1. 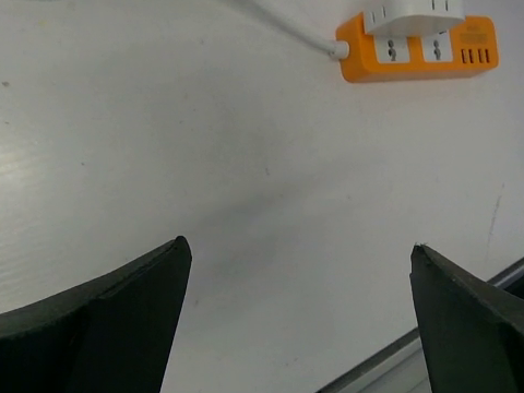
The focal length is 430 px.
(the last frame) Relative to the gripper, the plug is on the right.
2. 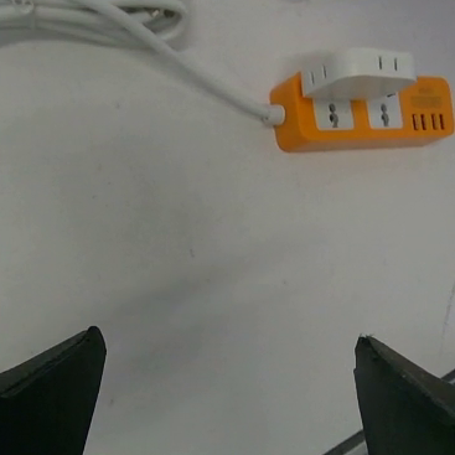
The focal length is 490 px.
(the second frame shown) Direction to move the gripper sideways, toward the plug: right.
